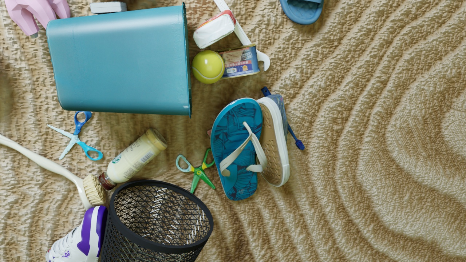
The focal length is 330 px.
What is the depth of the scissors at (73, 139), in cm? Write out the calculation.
Edges: (79, 111), (92, 160)
Real span across the view: about 10.9 cm
Span in the image = sqrt((92 - 79)^2 + (160 - 111)^2) = 51 px
Distance from the camera = focal length * real span / span in the image = 330 * 10.9 / 51 = 70.5 cm
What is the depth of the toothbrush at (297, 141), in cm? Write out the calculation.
Edges: (263, 87), (303, 150)
Real span across the view: about 17.7 cm
Span in the image = sqrt((303 - 263)^2 + (150 - 87)^2) = 75 px
Distance from the camera = focal length * real span / span in the image = 330 * 17.7 / 75 = 77.9 cm
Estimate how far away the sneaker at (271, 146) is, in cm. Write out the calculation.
Edges: (271, 94), (276, 186)
Real span across the view: about 21.3 cm
Span in the image = sqrt((276 - 271)^2 + (186 - 94)^2) = 92 px
Distance from the camera = focal length * real span / span in the image = 330 * 21.3 / 92 = 76.4 cm
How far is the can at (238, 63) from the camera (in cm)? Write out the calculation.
Edges: (221, 77), (259, 71)
Real span across the view: about 8.2 cm
Span in the image = sqrt((259 - 221)^2 + (77 - 71)^2) = 38 px
Distance from the camera = focal length * real span / span in the image = 330 * 8.2 / 38 = 71.2 cm
